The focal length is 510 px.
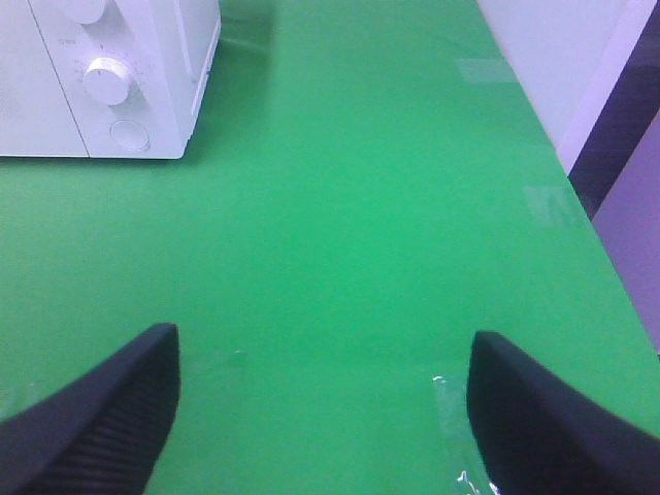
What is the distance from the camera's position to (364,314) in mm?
399

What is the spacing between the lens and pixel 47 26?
400 mm

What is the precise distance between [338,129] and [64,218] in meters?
0.28

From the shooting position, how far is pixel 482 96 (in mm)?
599

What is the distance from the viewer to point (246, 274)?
42.3 cm

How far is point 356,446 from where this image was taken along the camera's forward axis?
1.093ft

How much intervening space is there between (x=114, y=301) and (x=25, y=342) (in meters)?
0.07

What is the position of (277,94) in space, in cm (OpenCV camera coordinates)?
(-6.1, -15.6, 59.6)

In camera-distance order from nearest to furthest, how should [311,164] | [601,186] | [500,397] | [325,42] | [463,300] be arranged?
[500,397] < [463,300] < [311,164] < [325,42] < [601,186]

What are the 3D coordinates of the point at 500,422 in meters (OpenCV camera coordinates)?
(0.034, 0.039, 0.105)

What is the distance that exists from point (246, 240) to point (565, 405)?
0.38 m

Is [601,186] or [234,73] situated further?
[601,186]

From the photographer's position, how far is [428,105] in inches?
23.02

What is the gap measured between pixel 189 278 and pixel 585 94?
16.54 inches

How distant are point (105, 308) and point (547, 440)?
0.38m

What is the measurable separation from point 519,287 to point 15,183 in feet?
1.52

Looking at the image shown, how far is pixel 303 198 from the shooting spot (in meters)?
0.48

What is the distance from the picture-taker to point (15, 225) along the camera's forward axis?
455mm

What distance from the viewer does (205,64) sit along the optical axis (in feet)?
1.88

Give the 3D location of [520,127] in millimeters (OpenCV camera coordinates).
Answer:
(205, -110, 561)

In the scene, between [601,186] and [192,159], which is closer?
[192,159]

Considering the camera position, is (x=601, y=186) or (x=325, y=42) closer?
(x=325, y=42)

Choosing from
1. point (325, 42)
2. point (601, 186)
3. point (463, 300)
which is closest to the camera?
point (463, 300)
